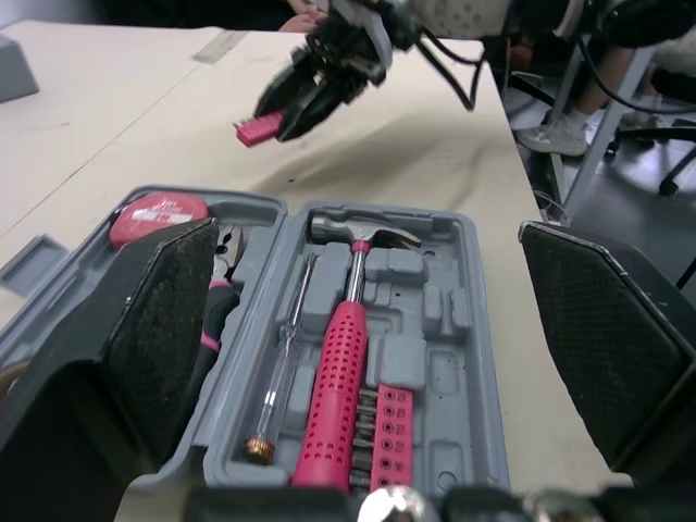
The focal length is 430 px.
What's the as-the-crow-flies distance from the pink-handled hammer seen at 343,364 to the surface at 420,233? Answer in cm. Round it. 12
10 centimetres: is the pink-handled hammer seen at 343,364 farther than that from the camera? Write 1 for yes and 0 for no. 1
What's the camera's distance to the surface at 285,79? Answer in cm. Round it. 31
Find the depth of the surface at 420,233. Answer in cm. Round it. 29
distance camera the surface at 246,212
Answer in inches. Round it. 11
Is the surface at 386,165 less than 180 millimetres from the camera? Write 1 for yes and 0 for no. 0
